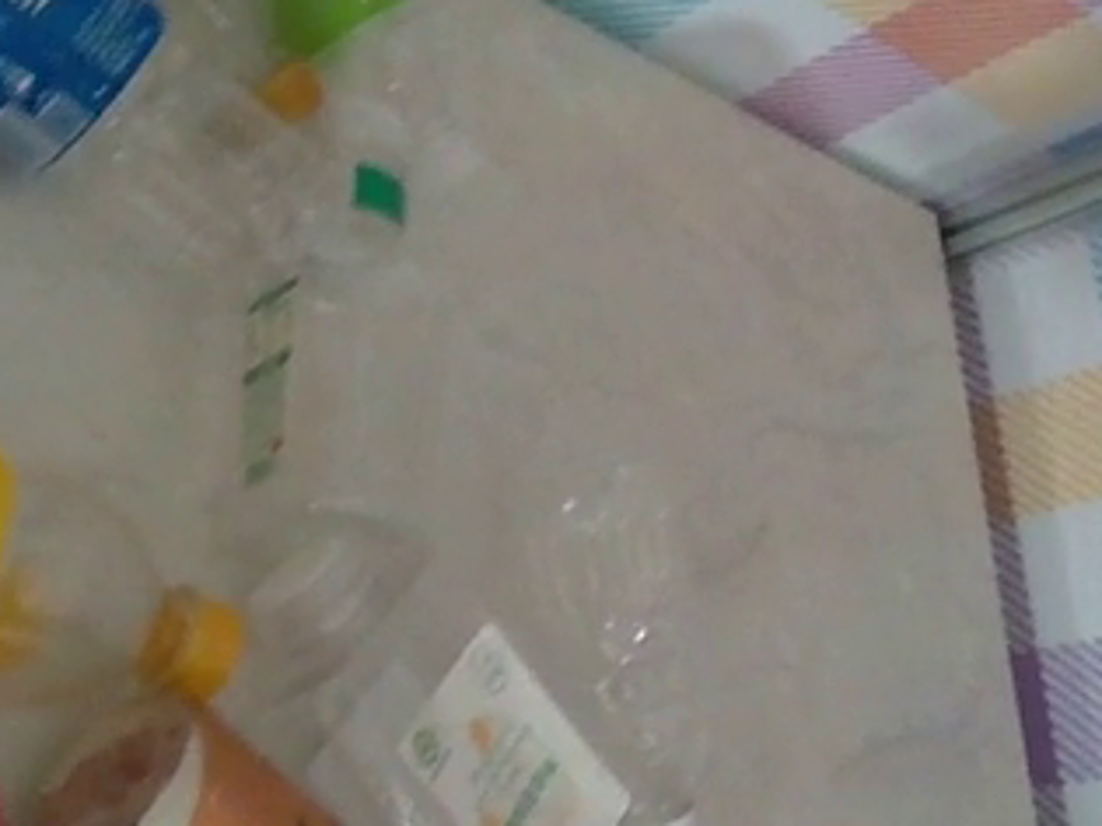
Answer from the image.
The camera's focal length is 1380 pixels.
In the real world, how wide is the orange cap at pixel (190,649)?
0.026 meters
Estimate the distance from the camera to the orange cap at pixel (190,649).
0.381 meters
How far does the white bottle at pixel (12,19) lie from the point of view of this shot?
0.374 meters
